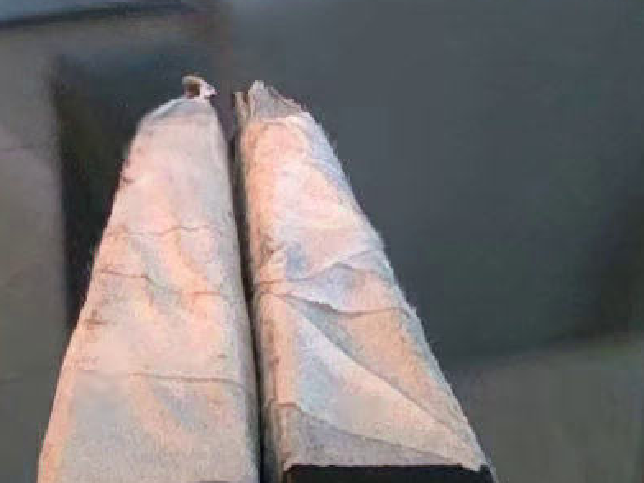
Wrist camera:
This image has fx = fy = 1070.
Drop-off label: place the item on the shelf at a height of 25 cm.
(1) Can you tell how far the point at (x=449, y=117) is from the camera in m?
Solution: About 0.526 m.
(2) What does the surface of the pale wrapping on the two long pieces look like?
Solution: Wrinkled and creased
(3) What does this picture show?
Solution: It shows two long, tapered pieces covered in wrinkled, pale wrapping, probably the gripper's fingers, in front of a blurry dark grey background.
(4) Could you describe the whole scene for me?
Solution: Two long, pale pieces wrapped in creased, worn material reach forward side by side from the bottom of the view, narrowing toward their far ends. Behind them is a blurry, mostly dark grey surface, with lighter grey areas at the left and lower right.
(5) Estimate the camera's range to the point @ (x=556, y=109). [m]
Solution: About 0.549 m.
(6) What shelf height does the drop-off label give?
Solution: The label gives a shelf height of 25 cm.
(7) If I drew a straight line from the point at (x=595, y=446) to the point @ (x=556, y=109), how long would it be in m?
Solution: About 0.925 m.
